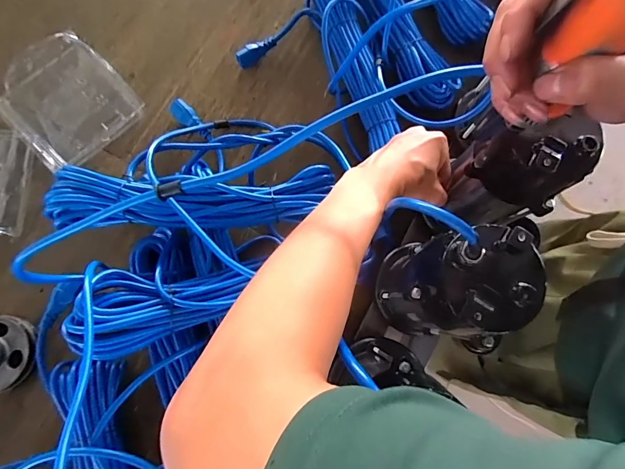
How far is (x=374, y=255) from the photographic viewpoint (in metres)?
0.489

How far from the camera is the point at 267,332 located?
0.657 ft

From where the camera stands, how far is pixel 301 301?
0.217 metres

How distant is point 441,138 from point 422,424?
31.7 cm

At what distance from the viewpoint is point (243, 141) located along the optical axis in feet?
1.580

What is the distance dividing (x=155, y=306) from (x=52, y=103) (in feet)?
1.229

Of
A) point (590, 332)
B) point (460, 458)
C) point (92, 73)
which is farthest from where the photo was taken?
point (92, 73)

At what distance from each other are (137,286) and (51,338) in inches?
6.28

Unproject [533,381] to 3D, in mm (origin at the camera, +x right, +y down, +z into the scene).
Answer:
(278, 185, 459)

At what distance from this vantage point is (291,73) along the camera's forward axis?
58.1cm

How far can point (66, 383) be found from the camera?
466 millimetres

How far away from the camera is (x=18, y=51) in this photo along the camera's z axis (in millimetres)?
585

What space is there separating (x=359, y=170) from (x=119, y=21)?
1.612 ft

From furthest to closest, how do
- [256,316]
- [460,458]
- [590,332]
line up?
[590,332], [256,316], [460,458]

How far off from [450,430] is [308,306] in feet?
0.345

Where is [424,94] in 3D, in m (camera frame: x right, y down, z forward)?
(0.160, -0.199, 0.531)

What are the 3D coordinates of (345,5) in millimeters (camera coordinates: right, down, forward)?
(48, -331, 549)

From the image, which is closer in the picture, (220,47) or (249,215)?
(249,215)

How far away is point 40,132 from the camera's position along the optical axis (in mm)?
569

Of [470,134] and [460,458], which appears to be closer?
[460,458]

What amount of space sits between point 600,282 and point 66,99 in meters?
0.731

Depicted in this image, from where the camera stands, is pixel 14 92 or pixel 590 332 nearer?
pixel 590 332

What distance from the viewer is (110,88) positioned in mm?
575
